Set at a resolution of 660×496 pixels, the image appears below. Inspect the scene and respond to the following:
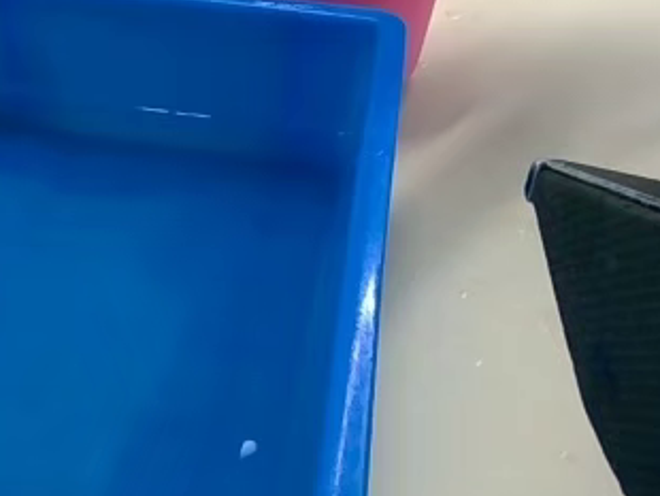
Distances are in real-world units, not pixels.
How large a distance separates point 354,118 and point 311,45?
0.102ft

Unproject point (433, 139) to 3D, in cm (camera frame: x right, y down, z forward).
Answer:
(4.4, -4.8, 38.1)

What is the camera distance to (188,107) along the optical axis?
325 millimetres

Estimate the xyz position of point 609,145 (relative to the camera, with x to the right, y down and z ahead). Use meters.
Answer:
(0.123, -0.046, 0.394)

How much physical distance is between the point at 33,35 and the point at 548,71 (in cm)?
25.3

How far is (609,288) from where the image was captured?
0.09 m

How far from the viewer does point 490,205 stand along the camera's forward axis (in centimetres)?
35.2

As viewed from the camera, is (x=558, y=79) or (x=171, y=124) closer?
(x=171, y=124)

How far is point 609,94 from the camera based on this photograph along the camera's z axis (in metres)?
0.43

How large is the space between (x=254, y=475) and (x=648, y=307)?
17.1 cm

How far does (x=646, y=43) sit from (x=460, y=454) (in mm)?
300

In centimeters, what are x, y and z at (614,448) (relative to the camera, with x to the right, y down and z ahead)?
(2.7, 1.9, 8.7)

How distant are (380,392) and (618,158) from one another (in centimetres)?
18.5

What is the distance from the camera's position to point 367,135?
0.821ft

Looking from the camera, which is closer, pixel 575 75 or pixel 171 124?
pixel 171 124

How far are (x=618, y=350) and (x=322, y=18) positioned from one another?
0.23 meters

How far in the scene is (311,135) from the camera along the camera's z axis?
324mm

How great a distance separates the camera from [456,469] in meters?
0.25

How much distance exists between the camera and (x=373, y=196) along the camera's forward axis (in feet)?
0.77

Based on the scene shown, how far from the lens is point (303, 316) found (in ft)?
0.92
